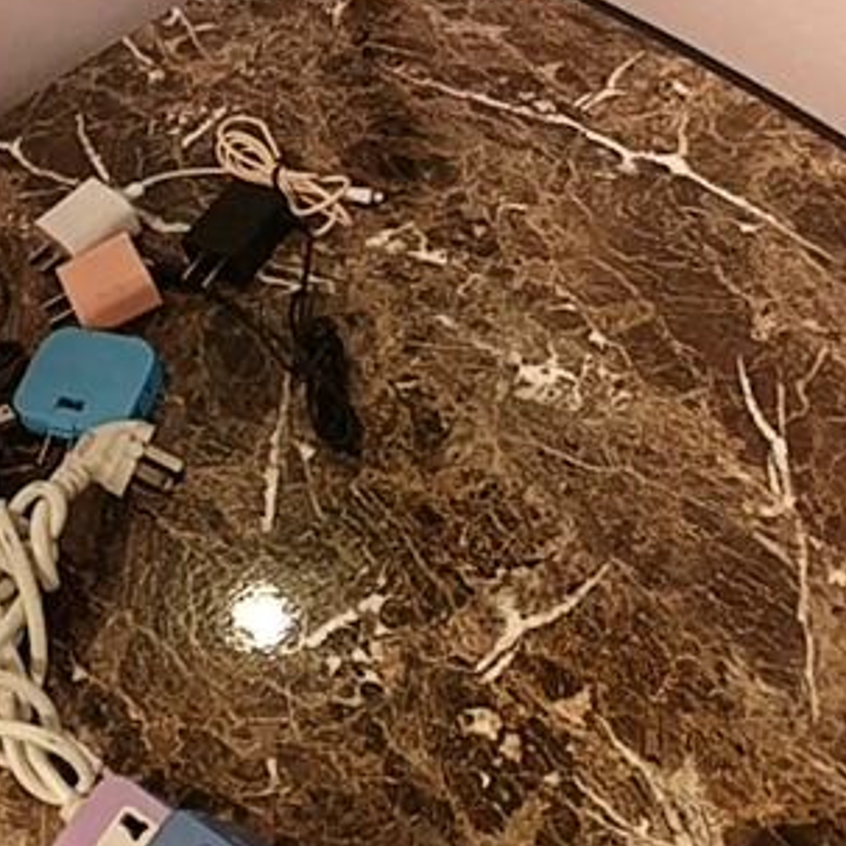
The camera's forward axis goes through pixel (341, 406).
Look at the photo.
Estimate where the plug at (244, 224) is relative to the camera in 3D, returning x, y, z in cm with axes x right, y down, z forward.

-4.7, -9.2, 47.2

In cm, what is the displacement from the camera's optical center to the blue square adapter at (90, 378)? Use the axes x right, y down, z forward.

-11.8, -1.4, 44.4

